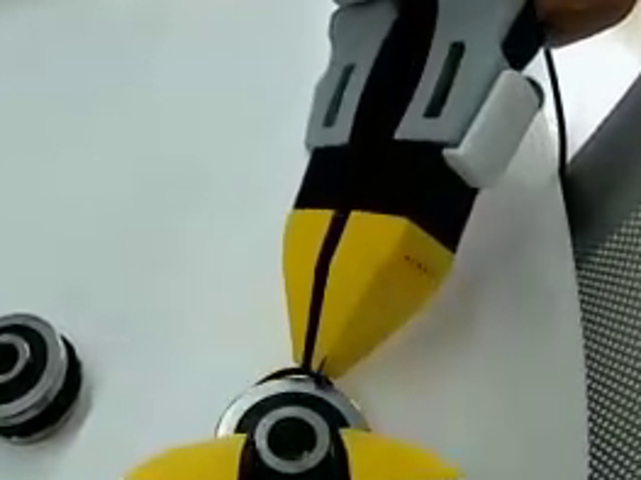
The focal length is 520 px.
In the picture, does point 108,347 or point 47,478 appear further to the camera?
point 108,347

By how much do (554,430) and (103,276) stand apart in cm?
17.4

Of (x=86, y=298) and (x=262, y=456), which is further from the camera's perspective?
(x=86, y=298)

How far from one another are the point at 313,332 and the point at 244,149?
0.135 metres

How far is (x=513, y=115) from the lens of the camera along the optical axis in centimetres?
12.7

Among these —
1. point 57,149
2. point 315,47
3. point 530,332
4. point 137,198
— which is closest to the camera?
point 530,332

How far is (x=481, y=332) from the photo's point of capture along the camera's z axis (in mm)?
176

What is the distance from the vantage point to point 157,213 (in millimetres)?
220

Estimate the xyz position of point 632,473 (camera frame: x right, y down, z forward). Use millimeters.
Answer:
(105, 81, 139)

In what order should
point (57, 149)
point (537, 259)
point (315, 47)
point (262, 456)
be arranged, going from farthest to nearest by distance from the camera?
point (315, 47) → point (57, 149) → point (537, 259) → point (262, 456)

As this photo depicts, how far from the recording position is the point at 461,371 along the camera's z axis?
165 millimetres

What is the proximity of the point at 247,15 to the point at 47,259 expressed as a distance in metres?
0.283

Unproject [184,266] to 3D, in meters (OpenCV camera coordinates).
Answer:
(-0.053, 0.011, 0.198)

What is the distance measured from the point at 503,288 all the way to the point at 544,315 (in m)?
0.020

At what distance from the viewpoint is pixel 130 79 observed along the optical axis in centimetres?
31.6

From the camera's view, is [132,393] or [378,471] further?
[132,393]

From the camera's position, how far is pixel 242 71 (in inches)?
12.49

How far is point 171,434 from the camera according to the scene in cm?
14.7

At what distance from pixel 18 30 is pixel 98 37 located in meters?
0.123

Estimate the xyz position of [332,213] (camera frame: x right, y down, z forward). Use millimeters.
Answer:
(4, -8, 150)

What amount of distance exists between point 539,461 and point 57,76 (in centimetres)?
36.8

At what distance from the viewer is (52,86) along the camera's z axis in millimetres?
317

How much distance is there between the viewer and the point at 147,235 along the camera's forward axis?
0.211 m
